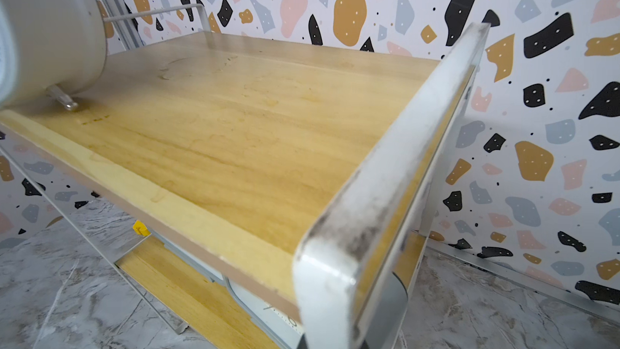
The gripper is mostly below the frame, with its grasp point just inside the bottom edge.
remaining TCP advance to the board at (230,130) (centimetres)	6.4
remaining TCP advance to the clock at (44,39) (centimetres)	8.0
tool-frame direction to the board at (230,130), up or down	up
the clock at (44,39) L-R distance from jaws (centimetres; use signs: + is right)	-14.3
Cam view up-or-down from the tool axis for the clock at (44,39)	up
